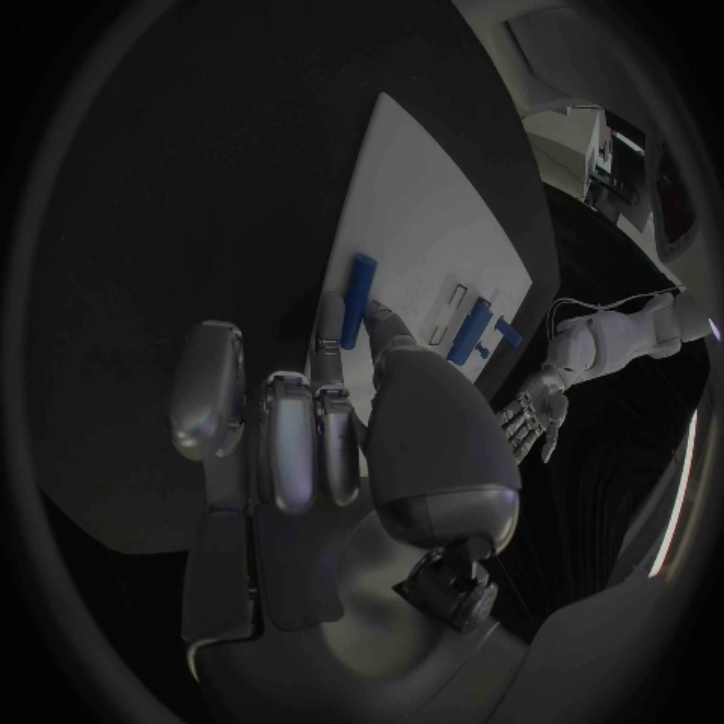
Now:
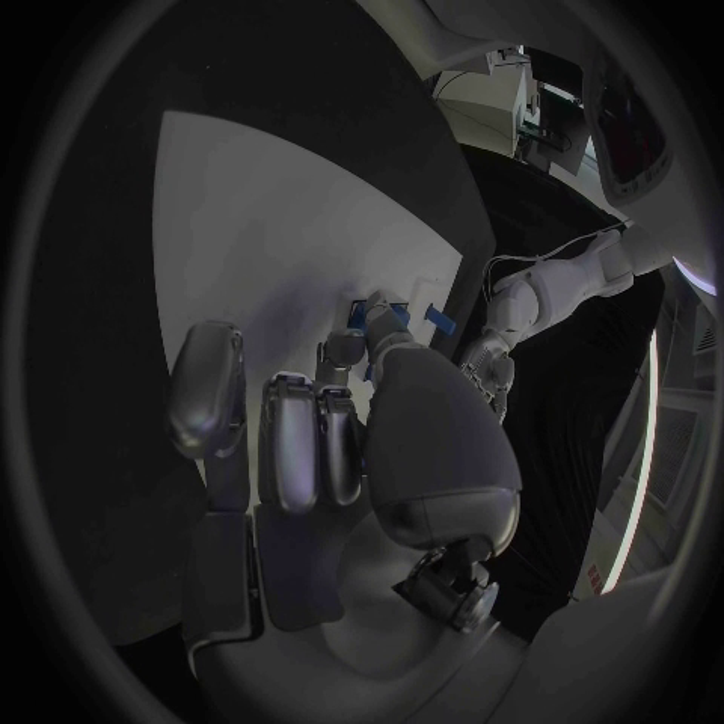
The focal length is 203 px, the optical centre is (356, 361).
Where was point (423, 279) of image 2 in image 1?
[500, 292]
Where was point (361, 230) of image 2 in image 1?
[469, 228]
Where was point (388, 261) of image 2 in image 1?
[480, 264]
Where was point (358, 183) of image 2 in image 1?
[474, 190]
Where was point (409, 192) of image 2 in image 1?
[504, 210]
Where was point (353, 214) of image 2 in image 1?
[467, 214]
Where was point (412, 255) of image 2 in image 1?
[497, 266]
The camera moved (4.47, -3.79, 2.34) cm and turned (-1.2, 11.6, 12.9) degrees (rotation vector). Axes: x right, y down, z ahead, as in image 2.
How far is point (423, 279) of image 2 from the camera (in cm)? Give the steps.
In image 1: (500, 292)
Lens distortion: too large to triangulate
Estimated depth ≈ 26.4 cm
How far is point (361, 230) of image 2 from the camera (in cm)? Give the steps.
In image 1: (469, 228)
Lens distortion: too large to triangulate
Estimated depth ≈ 15.2 cm
